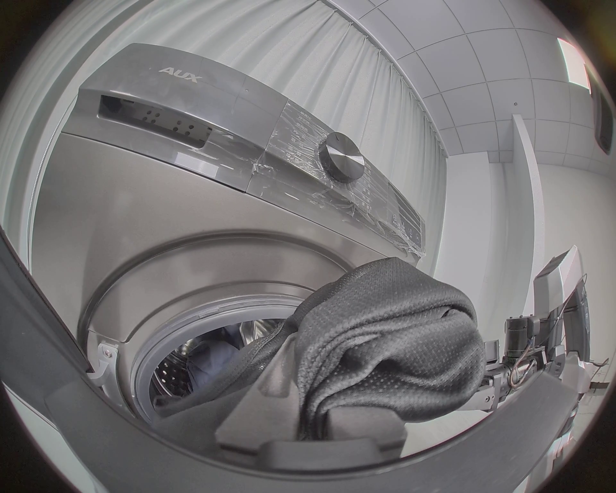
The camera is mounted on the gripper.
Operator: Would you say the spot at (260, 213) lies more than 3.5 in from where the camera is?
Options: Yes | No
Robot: Yes
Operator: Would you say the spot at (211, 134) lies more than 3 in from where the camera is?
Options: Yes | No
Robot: Yes
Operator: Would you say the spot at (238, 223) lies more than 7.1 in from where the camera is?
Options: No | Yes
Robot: No
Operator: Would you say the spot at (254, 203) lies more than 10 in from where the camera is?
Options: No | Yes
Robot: No
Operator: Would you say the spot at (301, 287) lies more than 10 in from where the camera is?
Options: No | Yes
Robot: No
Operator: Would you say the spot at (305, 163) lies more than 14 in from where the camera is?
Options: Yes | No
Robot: No
